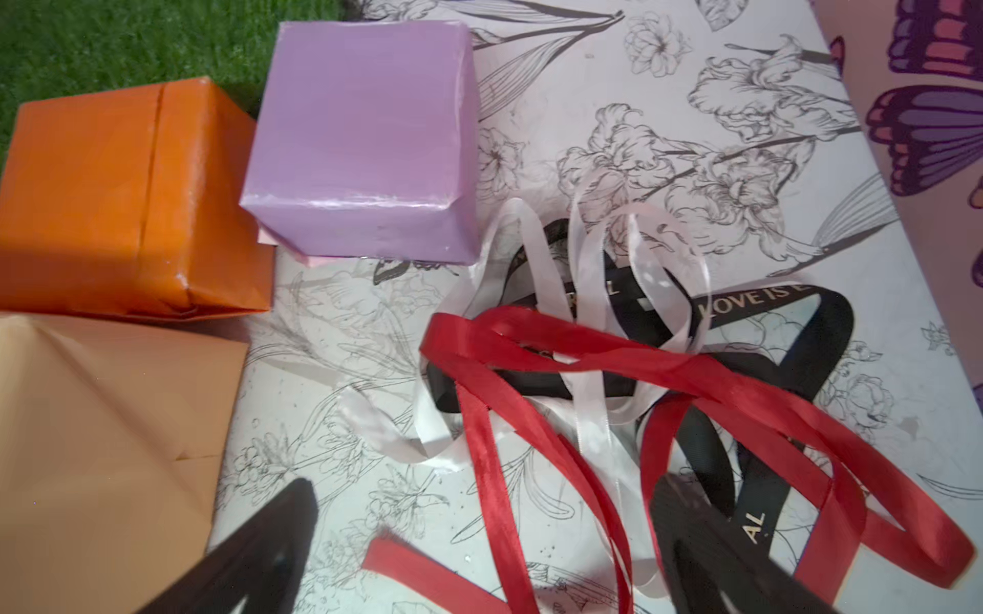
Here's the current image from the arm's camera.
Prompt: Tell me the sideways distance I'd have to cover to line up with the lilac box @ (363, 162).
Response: 0.072 metres left, roughly.

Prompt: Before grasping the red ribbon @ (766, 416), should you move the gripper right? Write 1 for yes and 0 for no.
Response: 1

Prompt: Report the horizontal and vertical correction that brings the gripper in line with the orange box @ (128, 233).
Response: Slide 0.210 metres left and 0.031 metres up.

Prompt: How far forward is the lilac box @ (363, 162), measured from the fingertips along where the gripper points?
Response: The lilac box @ (363, 162): 0.153 metres.

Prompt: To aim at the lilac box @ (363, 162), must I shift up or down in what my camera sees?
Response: That's a move up.

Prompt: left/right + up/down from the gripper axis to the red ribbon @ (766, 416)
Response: Go 0.173 metres right and 0.066 metres down.

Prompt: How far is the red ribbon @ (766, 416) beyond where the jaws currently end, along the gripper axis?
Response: 0.099 metres.

